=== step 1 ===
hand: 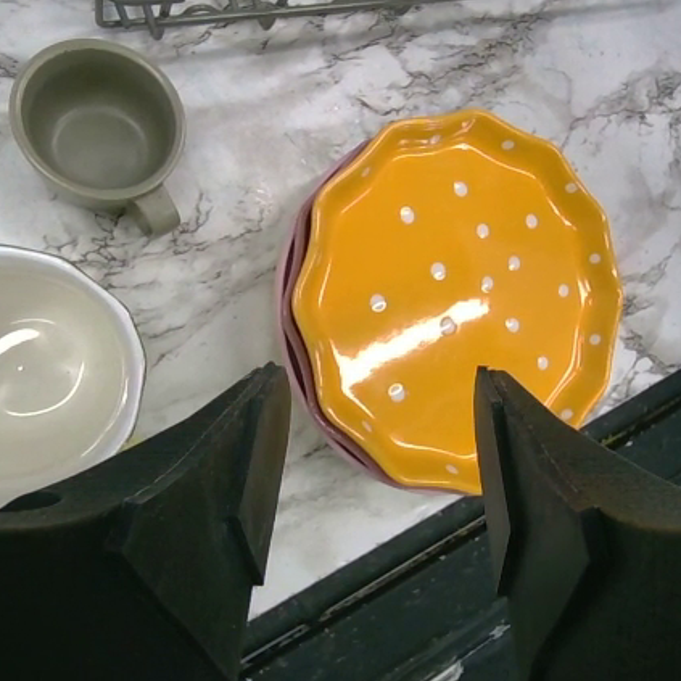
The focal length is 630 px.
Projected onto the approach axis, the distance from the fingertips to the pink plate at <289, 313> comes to 3.9 inches.
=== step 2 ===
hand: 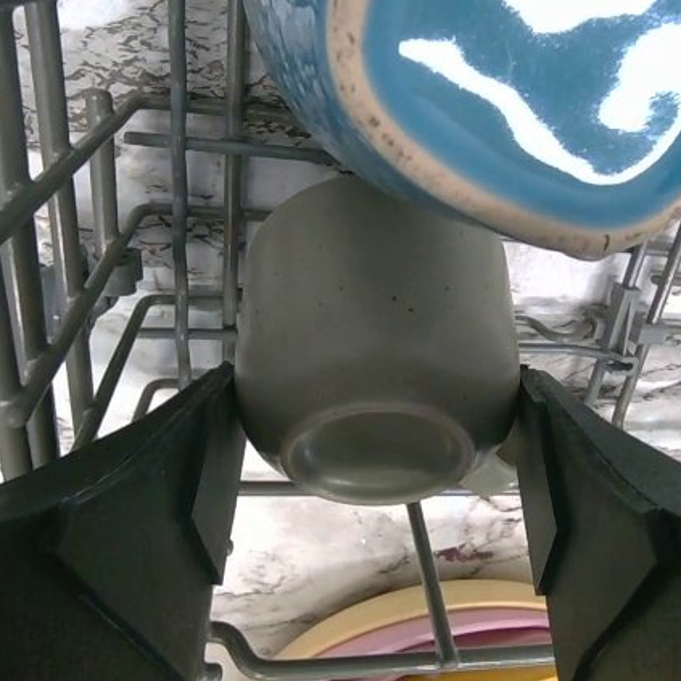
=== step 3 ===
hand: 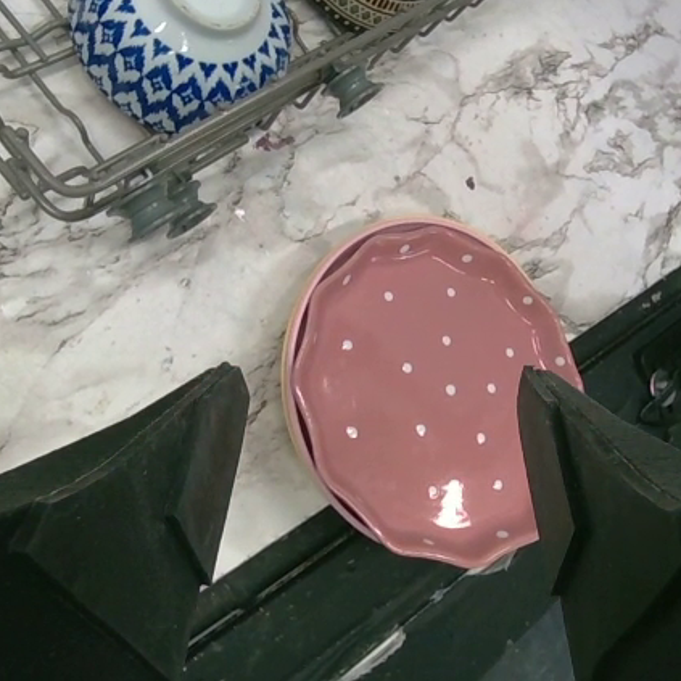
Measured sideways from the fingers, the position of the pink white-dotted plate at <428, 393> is 0.7 inches right.
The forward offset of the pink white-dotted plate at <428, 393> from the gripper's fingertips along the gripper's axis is 4.6 inches.
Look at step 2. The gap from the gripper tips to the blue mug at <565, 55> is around 3.9 inches.
